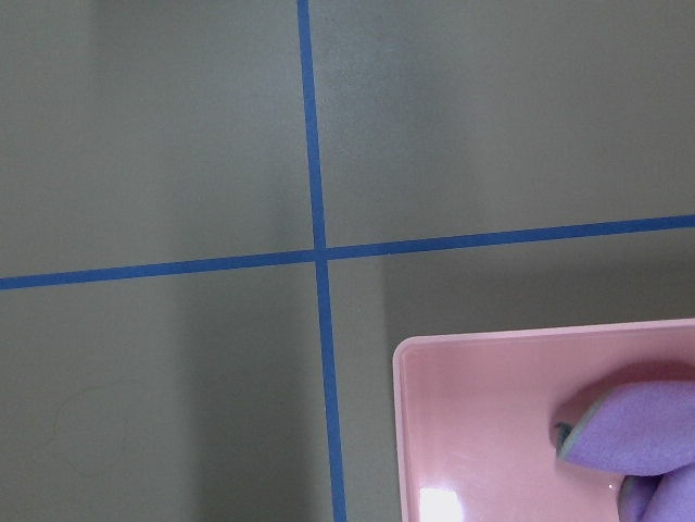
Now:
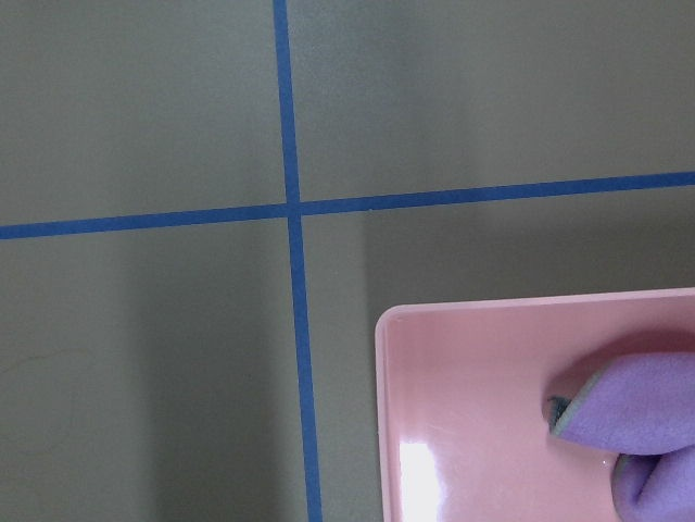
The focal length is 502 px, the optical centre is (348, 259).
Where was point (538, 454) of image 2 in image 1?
[547, 477]
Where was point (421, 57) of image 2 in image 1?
[431, 120]
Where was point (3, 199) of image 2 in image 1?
[70, 249]
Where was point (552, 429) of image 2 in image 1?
[558, 452]
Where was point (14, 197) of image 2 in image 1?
[79, 247]
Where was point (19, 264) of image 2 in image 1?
[81, 305]
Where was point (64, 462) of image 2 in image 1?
[116, 483]
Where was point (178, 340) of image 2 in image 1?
[219, 372]
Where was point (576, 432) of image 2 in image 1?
[579, 454]
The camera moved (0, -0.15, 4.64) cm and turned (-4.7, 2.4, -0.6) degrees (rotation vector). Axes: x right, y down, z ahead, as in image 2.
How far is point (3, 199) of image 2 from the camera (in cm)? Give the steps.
Match in image 1: (70, 249)
Lens distortion: small
Corrected for the turn = (70, 249) rotated by (4.7, -2.4, 0.6) degrees = (41, 204)
Shift in x = 41 - 3 = 38 px
Pixels from centre = 41 - 348 = -307 px
Depth = (focal length · move right - pixels from centre · move ahead) / shift = (502 · 0 - (-307) · 4.64) / 38 = (0 - (-1424.48)) / 38 = 1424.48 / 38 = 37.5 cm
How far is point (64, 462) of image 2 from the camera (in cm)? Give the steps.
Match in image 1: (116, 483)
Lens distortion: small
Corrected for the turn = (116, 483) rotated by (4.7, -2.4, 0.6) degrees = (96, 437)
Shift in x = 96 - 64 = 32 px
Pixels from centre = 96 - 348 = -252 px
Depth = (focal length · move right - pixels from centre · move ahead) / shift = (502 · 0 - (-252) · 4.64) / 32 = (0 - (-1169.28)) / 32 = 1169.28 / 32 = 36.5 cm
